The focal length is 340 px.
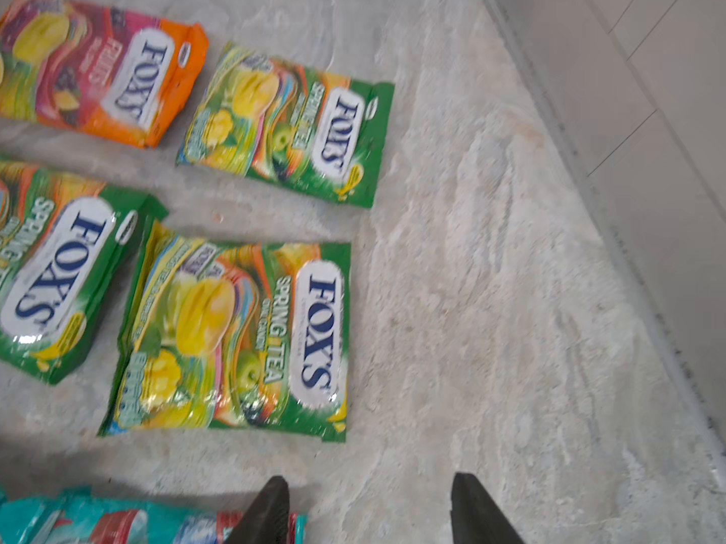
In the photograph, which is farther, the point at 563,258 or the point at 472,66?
the point at 472,66

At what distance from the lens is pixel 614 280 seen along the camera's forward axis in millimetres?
304

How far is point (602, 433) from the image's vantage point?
0.248 metres

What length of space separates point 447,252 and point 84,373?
28.6 cm

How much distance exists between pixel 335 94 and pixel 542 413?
1.018ft

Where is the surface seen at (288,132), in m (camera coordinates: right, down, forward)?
(-0.062, -0.108, 0.294)

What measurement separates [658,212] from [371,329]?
0.920ft

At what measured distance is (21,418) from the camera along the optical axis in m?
0.222

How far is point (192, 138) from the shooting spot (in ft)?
0.947

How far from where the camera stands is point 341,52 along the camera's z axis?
37.8 centimetres

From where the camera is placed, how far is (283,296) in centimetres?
24.3

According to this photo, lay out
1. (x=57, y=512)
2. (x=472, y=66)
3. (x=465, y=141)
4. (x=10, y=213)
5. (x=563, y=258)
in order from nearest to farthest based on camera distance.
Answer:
(x=57, y=512), (x=10, y=213), (x=563, y=258), (x=465, y=141), (x=472, y=66)

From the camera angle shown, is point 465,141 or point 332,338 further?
point 465,141

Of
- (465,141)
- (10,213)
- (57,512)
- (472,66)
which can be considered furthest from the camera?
(472,66)

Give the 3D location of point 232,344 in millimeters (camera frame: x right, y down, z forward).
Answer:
(-85, 45, 220)

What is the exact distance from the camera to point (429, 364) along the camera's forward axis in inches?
10.10

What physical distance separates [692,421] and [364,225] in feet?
1.012

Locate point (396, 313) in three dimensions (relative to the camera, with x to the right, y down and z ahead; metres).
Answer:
(0.027, 0.032, 0.271)

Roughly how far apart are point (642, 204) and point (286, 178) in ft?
1.078

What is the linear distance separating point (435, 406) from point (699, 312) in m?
0.247

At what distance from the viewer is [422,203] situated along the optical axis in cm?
31.4

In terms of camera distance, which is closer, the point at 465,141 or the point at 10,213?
the point at 10,213

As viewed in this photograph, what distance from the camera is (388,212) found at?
308 millimetres
